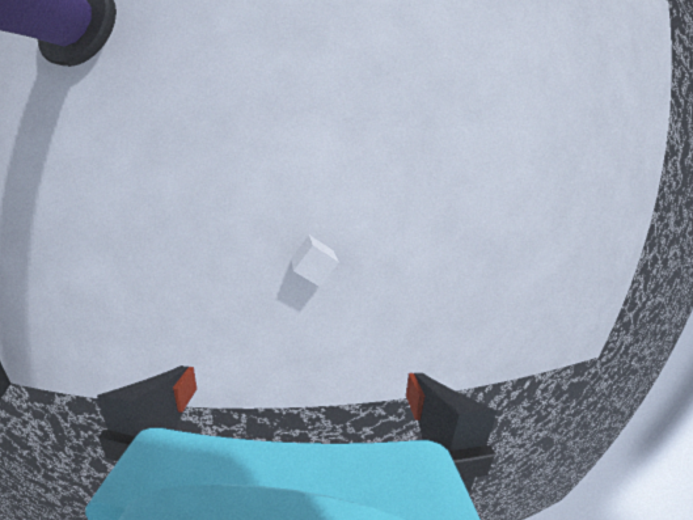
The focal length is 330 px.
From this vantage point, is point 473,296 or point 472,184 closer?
point 472,184

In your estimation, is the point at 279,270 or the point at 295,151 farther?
the point at 279,270

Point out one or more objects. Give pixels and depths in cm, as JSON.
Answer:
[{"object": "cube", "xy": [315, 261], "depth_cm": 32.1}]

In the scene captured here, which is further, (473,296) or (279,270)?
(473,296)

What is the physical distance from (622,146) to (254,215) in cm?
56.9

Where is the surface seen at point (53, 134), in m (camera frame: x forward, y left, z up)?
(0.233, 0.302, 0.134)

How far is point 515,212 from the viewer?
0.390 meters

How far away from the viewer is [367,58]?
0.285 meters

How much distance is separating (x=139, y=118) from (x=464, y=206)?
0.361 metres

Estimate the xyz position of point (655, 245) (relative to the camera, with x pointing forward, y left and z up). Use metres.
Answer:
(1.638, -2.180, 0.113)

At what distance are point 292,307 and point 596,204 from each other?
1.582 ft

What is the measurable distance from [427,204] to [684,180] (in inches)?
107.40

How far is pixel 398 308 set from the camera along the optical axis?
40.4cm

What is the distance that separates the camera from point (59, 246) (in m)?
0.278

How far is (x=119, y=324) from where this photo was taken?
1.083 feet

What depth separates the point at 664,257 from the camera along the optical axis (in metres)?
1.735

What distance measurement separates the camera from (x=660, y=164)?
0.434 meters

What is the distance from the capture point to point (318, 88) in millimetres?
288
